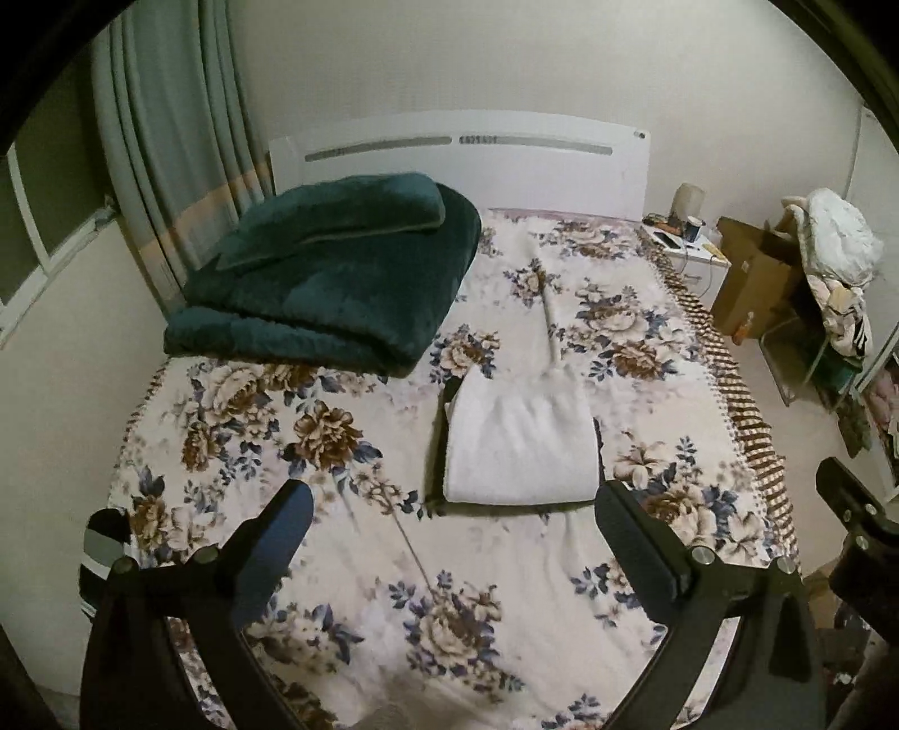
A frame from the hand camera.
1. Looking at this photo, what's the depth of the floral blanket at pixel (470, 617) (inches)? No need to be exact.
17 in.
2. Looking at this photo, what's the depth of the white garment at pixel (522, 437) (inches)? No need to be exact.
21 in.
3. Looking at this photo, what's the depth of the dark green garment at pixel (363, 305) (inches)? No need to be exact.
27 in.
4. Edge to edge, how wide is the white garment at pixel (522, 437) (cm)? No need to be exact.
24 cm.
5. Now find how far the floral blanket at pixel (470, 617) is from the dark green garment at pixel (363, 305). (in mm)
612 mm.
